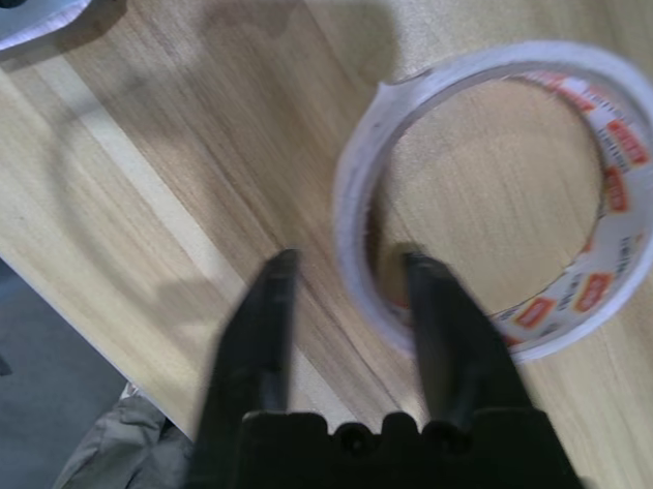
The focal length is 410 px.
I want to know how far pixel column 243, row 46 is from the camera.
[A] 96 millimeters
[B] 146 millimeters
A
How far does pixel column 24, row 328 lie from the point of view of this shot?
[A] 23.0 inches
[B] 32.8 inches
B
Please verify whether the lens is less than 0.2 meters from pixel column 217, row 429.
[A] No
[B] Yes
B
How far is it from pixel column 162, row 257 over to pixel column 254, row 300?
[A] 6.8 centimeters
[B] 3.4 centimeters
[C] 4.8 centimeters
B
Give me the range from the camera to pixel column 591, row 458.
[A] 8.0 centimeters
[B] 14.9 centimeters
B
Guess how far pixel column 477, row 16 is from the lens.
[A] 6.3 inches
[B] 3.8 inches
B
